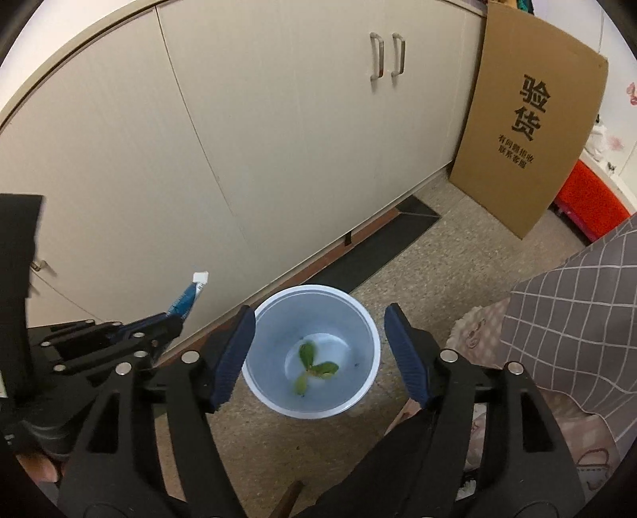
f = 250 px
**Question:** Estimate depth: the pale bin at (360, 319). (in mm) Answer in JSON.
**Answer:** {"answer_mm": 422}

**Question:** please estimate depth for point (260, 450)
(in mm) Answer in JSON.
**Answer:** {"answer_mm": 466}

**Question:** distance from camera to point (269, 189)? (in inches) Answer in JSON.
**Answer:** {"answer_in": 17.5}

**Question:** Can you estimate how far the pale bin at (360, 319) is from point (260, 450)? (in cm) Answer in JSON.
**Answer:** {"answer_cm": 47.1}

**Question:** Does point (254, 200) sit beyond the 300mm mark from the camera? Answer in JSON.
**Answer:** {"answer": true}

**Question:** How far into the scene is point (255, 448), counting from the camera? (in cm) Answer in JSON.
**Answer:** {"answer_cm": 47.0}

